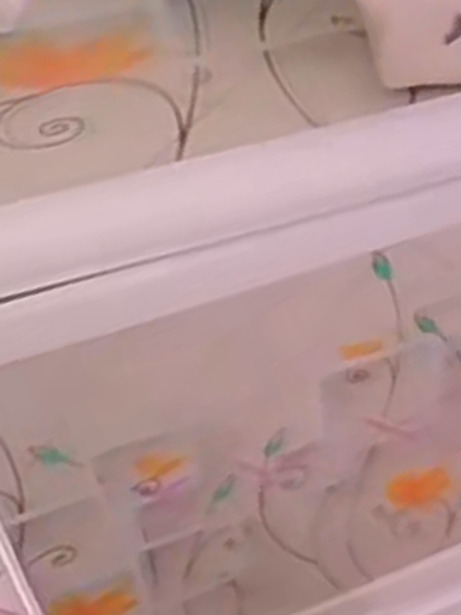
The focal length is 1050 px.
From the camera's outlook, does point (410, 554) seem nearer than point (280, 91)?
No

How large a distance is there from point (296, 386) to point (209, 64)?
13.5 cm

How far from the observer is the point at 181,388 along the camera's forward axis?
1.341ft

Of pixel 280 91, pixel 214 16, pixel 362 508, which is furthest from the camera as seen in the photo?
pixel 362 508

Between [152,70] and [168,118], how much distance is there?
0.034m

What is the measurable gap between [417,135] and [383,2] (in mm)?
50

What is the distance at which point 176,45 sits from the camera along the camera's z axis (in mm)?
432

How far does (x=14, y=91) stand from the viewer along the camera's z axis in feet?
1.375

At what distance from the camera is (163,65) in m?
0.422

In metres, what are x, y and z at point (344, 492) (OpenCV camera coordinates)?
(0.052, 0.084, 0.483)

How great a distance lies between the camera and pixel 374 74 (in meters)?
0.395

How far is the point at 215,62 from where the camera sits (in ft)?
1.379

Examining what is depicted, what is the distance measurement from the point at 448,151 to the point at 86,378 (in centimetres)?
15.6

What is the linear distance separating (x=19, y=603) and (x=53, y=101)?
20.4cm

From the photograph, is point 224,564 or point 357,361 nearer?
point 357,361

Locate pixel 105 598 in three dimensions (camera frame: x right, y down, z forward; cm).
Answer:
(-5.4, 12.6, 47.7)

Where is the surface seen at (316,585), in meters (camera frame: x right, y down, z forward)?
(0.043, 0.134, 0.521)

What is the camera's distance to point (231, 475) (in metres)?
0.450

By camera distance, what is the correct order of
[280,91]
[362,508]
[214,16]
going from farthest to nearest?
[362,508], [214,16], [280,91]

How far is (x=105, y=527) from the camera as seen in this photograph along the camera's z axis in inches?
17.49

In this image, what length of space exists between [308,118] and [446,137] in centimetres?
5.2

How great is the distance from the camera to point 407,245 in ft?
1.304

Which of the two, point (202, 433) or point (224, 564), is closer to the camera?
point (202, 433)
